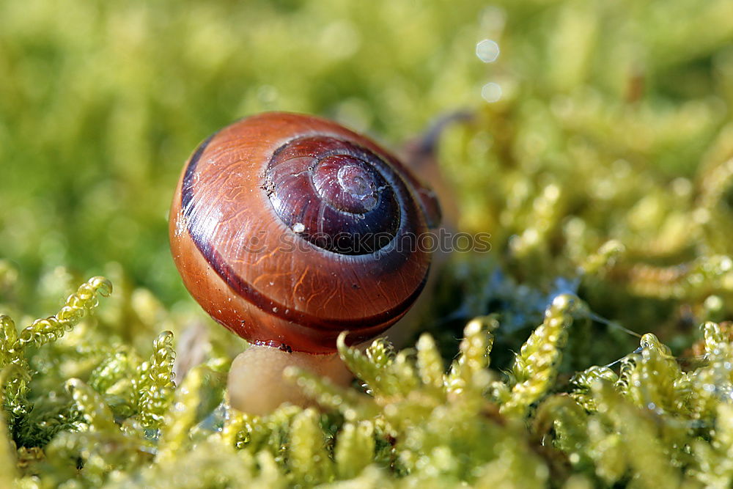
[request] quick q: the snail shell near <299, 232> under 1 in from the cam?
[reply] No
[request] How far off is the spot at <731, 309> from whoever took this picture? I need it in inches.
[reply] About 3.1 in
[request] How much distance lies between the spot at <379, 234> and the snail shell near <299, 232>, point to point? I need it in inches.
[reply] About 0.2 in
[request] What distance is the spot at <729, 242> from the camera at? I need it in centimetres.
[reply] About 8.4 cm
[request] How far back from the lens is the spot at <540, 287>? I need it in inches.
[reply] About 3.2 in
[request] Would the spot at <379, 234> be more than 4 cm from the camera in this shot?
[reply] Yes
